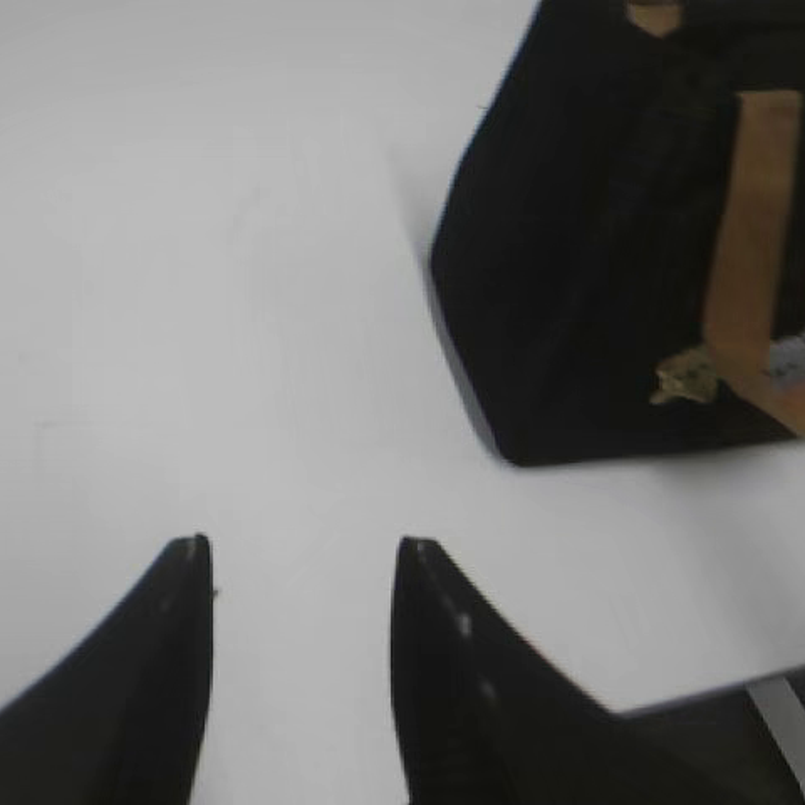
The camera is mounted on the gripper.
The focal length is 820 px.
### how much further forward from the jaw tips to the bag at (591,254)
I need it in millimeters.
approximately 234 mm

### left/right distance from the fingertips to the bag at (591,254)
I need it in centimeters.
11.9 cm to the right

